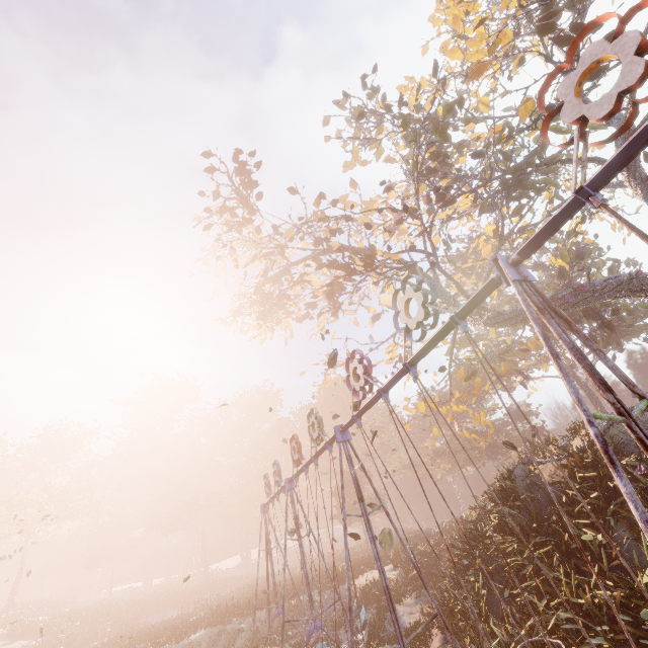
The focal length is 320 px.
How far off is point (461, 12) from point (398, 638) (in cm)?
3317

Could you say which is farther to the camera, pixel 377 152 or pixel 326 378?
pixel 326 378

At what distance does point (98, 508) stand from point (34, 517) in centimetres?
919

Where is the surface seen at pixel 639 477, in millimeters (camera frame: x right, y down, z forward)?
(8115, 3947, 8336)

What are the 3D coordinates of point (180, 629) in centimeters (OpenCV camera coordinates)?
(-993, 2116, 2245)

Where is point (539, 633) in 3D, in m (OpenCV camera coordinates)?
(5.38, 7.73, 8.10)

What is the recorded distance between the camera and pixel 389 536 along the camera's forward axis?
592 centimetres

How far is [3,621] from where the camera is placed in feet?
143

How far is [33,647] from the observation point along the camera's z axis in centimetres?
3250

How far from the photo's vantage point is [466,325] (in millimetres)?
4695

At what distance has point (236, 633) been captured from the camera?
1905 centimetres

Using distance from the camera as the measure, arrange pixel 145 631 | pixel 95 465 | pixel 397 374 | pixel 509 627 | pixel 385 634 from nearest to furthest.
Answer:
1. pixel 397 374
2. pixel 509 627
3. pixel 385 634
4. pixel 145 631
5. pixel 95 465

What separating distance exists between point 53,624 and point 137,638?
23.1 metres

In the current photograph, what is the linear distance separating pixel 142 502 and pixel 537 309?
302ft

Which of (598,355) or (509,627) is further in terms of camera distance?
(509,627)

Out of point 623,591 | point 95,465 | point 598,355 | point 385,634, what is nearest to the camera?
point 598,355

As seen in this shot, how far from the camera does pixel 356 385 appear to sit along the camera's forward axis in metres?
7.58

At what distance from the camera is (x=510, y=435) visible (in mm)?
40156

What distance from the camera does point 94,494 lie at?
56781 mm

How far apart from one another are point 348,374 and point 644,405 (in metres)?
5.44

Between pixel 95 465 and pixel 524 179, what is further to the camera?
pixel 95 465

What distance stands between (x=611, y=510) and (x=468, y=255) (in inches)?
1487

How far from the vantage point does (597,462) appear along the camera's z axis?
419 inches
